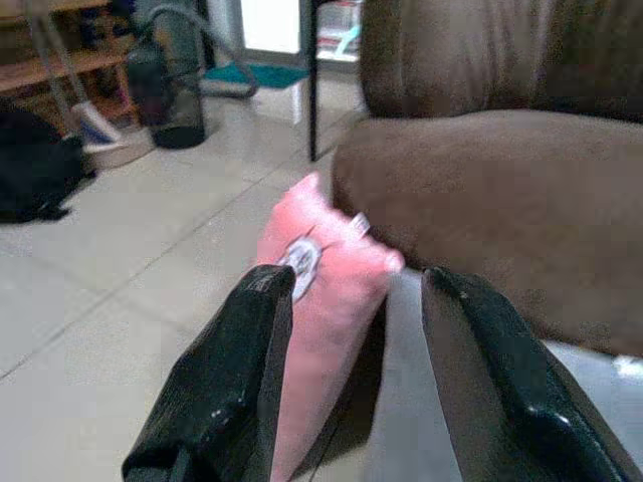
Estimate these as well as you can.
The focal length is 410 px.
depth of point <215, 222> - 1068 millimeters
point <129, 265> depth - 935 millimeters
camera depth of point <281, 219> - 538 millimeters
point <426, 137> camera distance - 563 millimeters
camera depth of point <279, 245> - 521 millimeters
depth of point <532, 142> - 525 millimeters
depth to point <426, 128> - 598 millimeters
